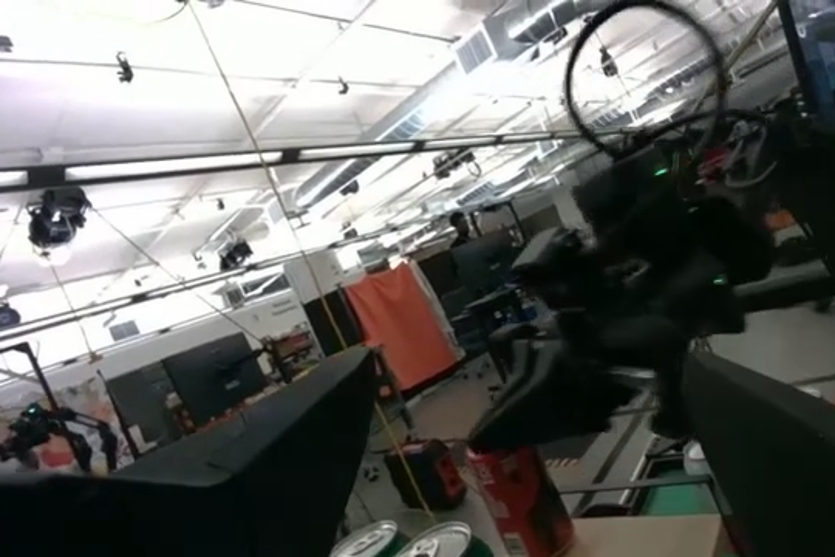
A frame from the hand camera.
Q1. A robot must accept the correct claim about distance to the camera. Which does it accept: the green can seen at <455, 534> is nearer or the red cola can seen at <517, 488> is nearer?
A1. the green can is nearer

Q2. If pixel size alone were used to judge real size, would that method overestimate or underestimate the green can seen at <455, 534> relative to the red cola can seen at <517, 488>?
A2. overestimate

